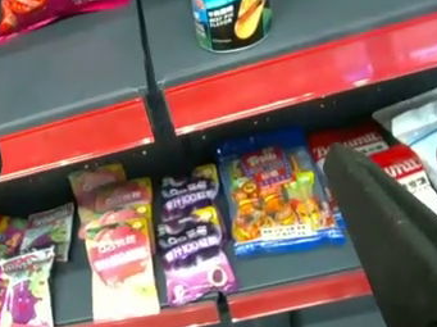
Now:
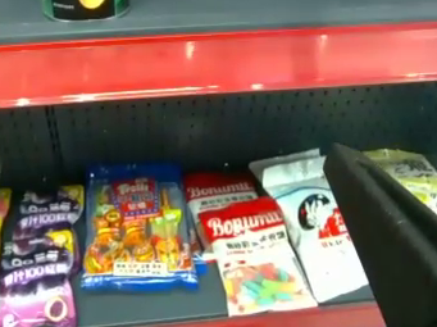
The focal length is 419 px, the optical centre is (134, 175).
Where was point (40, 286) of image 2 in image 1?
[198, 258]
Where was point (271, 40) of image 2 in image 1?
[413, 29]
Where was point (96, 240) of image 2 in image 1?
[239, 211]
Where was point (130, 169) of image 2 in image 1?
[254, 141]
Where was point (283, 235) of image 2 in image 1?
[425, 180]
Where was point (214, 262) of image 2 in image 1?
hidden
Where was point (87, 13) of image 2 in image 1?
[242, 42]
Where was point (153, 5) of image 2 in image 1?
[293, 18]
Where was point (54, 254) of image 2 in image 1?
[203, 229]
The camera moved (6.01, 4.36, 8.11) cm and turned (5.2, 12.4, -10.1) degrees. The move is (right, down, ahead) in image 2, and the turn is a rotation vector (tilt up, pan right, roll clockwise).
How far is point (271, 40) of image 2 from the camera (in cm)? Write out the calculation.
Match in image 1: (413, 29)
Lens distortion: small
Corrected for the turn = (413, 29) rotated by (-5.2, -12.4, 10.1) degrees = (308, 121)
Shift in y = 121 - 40 = 81 px
Pixels from centre = 121 - 175 = -54 px
Depth = (focal length * move down - pixels from centre * move ahead) / shift = (419 * 4.36 - (-54) * 8.11) / 81 = (1826.84 - (-437.94)) / 81 = 2264.78 / 81 = 28.0 cm
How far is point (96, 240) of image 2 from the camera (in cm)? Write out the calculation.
Match in image 1: (239, 211)
Lens distortion: small
Corrected for the turn = (239, 211) rotated by (-5.2, -12.4, 10.1) degrees = (136, 258)
Shift in x = 136 - 96 = 40 px
Pixels from centre = 136 - 134 = 2 px
Depth = (focal length * move right - pixels from centre * move ahead) / shift = (419 * 6.01 - 2 * 8.11) / 40 = (2518.19 - 16.22) / 40 = 2501.97 / 40 = 62.5 cm
